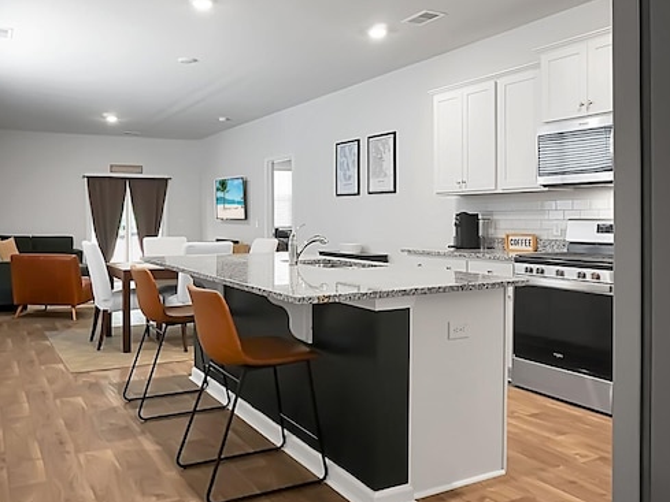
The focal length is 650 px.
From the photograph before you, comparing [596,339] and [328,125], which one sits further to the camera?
[328,125]

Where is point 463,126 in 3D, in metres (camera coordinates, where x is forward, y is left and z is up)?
(5.39, -1.05, 1.02)

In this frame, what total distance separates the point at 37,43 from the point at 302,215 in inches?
150

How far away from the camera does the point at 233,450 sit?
10.9 ft

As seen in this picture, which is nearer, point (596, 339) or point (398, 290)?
point (398, 290)

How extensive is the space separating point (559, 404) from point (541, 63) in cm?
233

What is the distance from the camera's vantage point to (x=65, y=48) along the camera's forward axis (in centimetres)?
542

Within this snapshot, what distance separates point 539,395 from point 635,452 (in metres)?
3.52

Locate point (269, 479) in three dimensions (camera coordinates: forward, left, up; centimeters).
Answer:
(295, 30, -104)

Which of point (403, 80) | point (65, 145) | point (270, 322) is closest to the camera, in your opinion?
point (270, 322)

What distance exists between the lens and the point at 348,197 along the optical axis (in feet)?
23.8

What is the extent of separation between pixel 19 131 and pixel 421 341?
951 cm

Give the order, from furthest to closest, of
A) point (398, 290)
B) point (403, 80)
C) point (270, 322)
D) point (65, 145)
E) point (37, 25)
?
1. point (65, 145)
2. point (403, 80)
3. point (37, 25)
4. point (270, 322)
5. point (398, 290)

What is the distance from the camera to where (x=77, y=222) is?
1064 centimetres

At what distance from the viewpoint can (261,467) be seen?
309 cm

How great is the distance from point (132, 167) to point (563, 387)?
873cm

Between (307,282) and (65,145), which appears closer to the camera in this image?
(307,282)

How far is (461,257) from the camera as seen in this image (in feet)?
16.7

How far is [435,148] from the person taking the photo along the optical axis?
5.74 m

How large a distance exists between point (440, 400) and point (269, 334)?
126 centimetres

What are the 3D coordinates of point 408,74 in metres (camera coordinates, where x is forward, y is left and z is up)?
(6.29, -0.70, 1.69)

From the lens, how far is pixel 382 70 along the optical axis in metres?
6.45

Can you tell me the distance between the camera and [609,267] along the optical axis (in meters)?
3.95
